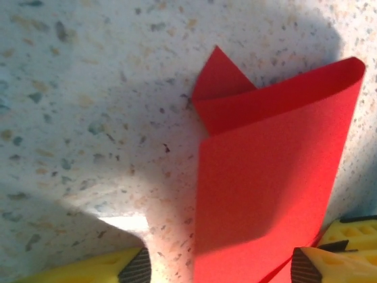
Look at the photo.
<question>Determine, in the wrist camera frame, whether the TCP must shift up or down to point straight at the red paper seen at (270,176).
1. down
2. up</question>
<answer>2</answer>
<question>Tell me how far into the scene the red paper seen at (270,176) sits, measured from the camera.
1. 107 mm
2. 54 mm
3. 211 mm
4. 27 mm</question>
<answer>1</answer>
<question>Tell me which way, left or right, the TCP should go for the red paper seen at (270,176).
1. left
2. right</question>
<answer>2</answer>
